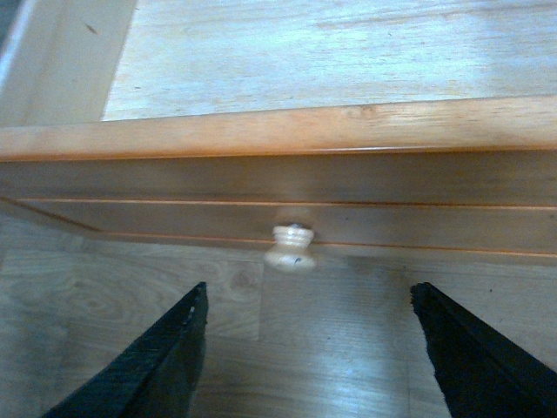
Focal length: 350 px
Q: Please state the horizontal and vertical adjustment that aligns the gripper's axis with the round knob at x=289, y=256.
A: 0.1 inches to the left / 0.8 inches down
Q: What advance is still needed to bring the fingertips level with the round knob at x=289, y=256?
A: 1.7 inches
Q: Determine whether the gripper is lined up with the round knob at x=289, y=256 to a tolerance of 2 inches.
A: yes
